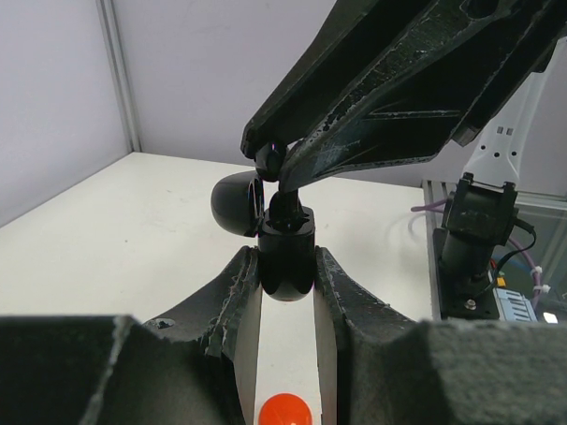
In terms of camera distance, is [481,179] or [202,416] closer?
[202,416]

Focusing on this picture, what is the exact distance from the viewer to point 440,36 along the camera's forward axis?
109 mm

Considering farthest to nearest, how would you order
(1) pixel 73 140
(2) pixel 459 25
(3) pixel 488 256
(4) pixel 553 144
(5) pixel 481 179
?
1. (1) pixel 73 140
2. (4) pixel 553 144
3. (3) pixel 488 256
4. (5) pixel 481 179
5. (2) pixel 459 25

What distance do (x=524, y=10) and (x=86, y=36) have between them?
0.877 m

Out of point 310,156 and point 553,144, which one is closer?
point 310,156

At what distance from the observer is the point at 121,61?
85.7 centimetres

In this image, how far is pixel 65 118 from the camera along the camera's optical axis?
2.470ft

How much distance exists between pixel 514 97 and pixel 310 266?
419 mm

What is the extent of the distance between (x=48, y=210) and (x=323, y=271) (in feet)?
2.371

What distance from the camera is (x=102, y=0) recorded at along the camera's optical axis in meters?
0.787

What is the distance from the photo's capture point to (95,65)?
0.807 meters

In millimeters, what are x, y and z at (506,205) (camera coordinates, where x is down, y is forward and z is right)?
(-8, 436, 269)

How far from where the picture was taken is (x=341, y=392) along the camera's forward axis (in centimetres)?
6.6

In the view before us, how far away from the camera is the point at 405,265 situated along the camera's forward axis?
0.547 metres

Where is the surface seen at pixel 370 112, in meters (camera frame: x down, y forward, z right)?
(-0.034, 0.124, 0.030)

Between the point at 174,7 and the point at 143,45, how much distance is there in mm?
120

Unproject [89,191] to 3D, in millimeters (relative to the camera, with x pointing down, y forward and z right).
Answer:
(-43, 743, -393)

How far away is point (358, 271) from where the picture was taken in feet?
1.756

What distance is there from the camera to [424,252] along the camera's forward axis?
22.64 inches

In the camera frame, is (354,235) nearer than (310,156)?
No

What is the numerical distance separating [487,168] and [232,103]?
575mm

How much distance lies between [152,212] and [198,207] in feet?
0.271

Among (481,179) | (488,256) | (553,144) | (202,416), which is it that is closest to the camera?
(202,416)
